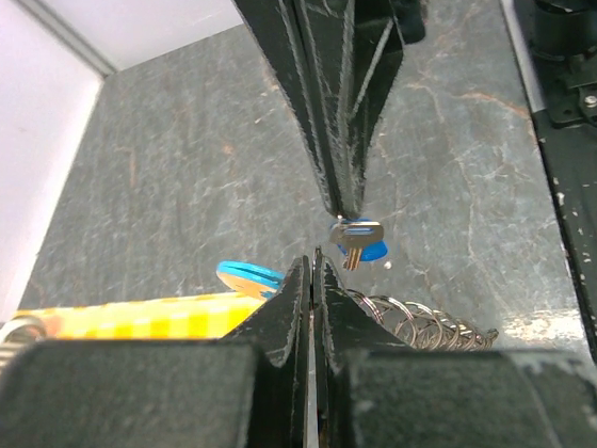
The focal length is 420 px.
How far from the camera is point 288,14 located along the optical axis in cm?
13.4

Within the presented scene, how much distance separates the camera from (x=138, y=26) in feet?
2.543

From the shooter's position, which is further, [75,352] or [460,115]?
[460,115]

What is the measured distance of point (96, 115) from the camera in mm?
776

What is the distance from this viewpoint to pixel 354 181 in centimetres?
16.2

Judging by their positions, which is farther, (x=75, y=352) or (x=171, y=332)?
(x=171, y=332)

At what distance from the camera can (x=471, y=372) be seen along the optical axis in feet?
0.105

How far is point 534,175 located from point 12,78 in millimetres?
791

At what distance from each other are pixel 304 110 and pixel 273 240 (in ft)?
1.072

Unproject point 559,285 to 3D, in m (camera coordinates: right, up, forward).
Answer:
(0.209, -0.049, 0.324)

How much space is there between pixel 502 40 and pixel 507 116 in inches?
4.29

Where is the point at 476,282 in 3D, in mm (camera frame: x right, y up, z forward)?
(153, -50, 354)

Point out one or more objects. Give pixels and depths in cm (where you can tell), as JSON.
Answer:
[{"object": "keyring", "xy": [425, 328]}, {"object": "small key", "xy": [349, 236], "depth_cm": 17.6}]

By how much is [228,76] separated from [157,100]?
0.474ft

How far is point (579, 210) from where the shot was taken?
339 mm

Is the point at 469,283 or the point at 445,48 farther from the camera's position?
the point at 445,48

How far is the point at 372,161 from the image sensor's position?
0.457m

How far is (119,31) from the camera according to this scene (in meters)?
0.790
